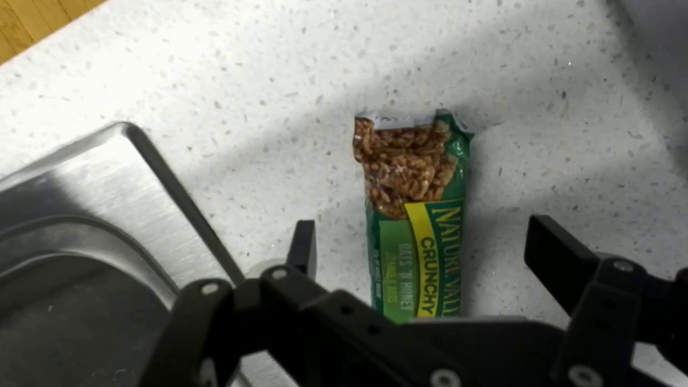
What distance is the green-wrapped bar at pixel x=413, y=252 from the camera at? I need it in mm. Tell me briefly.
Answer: Close to 161 millimetres.
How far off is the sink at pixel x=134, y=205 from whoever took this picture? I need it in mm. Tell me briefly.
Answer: Looks like 184 millimetres.
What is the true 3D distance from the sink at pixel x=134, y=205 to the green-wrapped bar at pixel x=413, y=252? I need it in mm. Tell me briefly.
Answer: Close to 130 millimetres.
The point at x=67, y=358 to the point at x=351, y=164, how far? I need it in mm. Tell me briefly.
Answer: I get 330 millimetres.
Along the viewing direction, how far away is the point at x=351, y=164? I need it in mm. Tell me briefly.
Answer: Roughly 177 millimetres.
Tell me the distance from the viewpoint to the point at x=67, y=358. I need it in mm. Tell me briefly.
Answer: 337 millimetres or so.
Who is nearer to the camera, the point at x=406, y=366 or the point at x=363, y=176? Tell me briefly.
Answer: The nearer one is the point at x=406, y=366.
